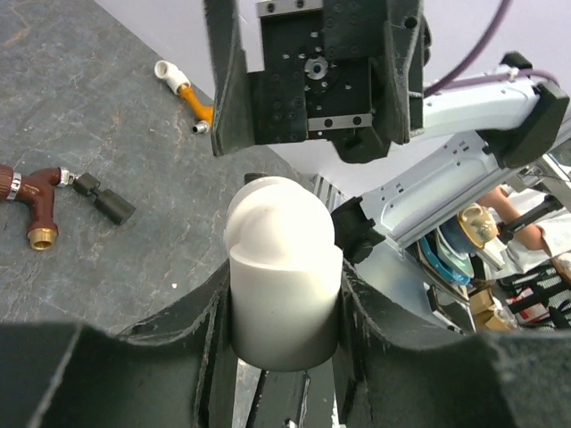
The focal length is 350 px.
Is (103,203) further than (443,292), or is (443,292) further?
(443,292)

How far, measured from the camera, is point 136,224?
0.451m

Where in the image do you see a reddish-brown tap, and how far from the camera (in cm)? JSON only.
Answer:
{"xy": [36, 198], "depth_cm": 36.4}

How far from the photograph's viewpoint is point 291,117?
0.241 m

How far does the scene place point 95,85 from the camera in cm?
55.8

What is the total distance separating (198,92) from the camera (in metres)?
0.757

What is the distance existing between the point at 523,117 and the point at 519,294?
4127mm

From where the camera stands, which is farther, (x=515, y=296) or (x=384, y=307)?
(x=515, y=296)

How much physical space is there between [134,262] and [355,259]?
0.327 meters

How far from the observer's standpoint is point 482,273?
1.548 metres

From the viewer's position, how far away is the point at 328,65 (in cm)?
24.0

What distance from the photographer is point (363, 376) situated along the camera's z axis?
0.258ft

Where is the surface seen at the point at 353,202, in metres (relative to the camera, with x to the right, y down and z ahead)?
(0.101, -0.020, 0.563)

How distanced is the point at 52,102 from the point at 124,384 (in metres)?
0.566

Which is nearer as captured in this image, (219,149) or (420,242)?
(219,149)

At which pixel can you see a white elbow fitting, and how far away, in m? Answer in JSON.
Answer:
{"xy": [284, 259], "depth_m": 0.099}

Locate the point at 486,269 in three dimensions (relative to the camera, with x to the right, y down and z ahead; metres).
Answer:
(0.868, 0.241, 1.536)

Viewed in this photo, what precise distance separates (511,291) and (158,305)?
170.60 inches

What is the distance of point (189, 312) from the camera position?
0.283 feet
